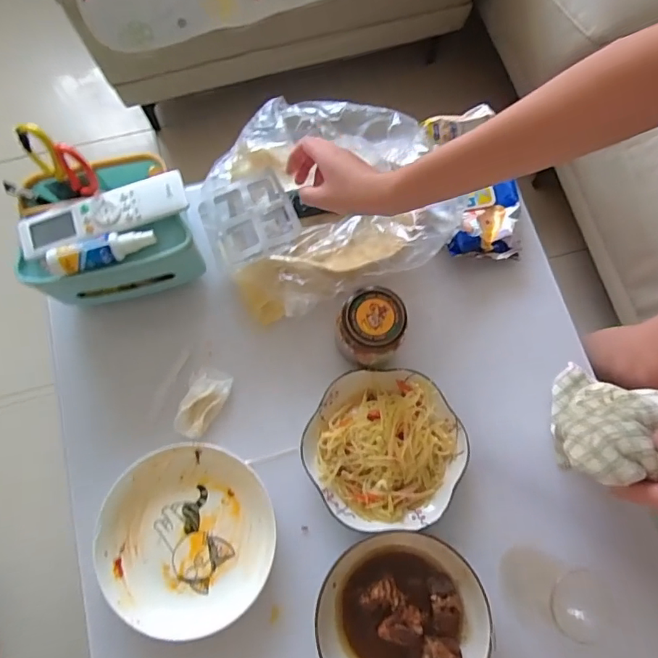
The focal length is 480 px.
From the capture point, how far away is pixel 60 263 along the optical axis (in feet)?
1.711

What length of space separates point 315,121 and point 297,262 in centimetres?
19.5

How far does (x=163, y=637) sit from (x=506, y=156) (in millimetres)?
590

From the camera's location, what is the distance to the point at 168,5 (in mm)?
843

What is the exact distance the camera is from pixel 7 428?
119.5 cm

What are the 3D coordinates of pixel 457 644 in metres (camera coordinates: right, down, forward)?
(0.139, 0.342, 0.514)

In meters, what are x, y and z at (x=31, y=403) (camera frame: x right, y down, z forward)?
(-0.773, 0.195, 1.234)

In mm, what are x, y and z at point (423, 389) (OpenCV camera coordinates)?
(118, 76, 597)

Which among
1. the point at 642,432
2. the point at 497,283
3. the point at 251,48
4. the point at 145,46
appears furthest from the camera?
the point at 251,48

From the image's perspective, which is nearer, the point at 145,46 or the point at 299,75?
the point at 145,46

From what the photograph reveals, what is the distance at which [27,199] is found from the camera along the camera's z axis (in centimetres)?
56.0

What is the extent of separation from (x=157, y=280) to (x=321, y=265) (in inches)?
8.31

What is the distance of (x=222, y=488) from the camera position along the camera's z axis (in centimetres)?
58.4

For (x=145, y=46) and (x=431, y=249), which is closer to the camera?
(x=431, y=249)

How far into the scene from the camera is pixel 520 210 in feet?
2.148

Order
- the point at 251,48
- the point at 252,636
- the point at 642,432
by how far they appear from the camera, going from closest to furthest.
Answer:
the point at 642,432 → the point at 252,636 → the point at 251,48

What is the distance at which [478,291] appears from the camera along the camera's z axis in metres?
0.673

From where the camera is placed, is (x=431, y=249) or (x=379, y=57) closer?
(x=431, y=249)

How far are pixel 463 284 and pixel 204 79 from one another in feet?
2.574

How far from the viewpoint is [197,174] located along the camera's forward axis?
4.511 ft

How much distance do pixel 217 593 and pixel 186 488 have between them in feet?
0.406

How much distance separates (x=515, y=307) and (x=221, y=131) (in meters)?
0.971

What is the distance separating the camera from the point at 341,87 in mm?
1261
